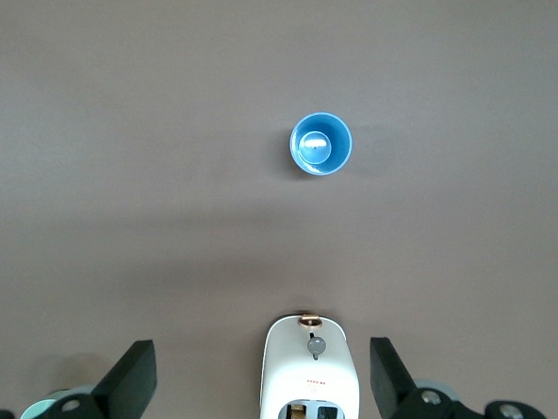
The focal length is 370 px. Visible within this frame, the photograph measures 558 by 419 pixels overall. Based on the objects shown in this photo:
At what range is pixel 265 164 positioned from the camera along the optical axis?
0.602 m

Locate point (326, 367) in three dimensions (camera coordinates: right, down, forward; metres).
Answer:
(0.064, 0.210, 0.481)

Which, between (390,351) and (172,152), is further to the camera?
(172,152)

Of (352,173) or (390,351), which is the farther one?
(352,173)

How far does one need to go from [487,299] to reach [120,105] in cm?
70.2

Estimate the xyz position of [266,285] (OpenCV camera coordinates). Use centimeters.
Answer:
(-2.1, 13.1, 62.8)

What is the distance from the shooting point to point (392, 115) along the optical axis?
0.587m

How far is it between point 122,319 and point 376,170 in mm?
509

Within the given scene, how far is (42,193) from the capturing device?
61.6cm

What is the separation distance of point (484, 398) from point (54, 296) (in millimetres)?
789

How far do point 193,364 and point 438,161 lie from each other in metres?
0.550

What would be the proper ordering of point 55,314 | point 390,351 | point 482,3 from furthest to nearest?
point 55,314 > point 482,3 > point 390,351

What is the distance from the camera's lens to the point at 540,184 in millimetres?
595

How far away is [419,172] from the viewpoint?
0.597 metres

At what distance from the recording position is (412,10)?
565 millimetres

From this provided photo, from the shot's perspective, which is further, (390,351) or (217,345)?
(217,345)

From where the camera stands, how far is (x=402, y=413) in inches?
3.87

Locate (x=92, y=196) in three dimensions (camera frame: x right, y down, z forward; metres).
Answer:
(-0.311, -0.021, 0.615)

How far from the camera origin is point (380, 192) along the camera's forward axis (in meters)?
0.603

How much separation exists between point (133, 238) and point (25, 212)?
0.186 metres

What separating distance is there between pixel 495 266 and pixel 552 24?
398 millimetres

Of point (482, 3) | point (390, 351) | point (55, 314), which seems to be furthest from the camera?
point (55, 314)

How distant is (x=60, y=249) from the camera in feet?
2.060
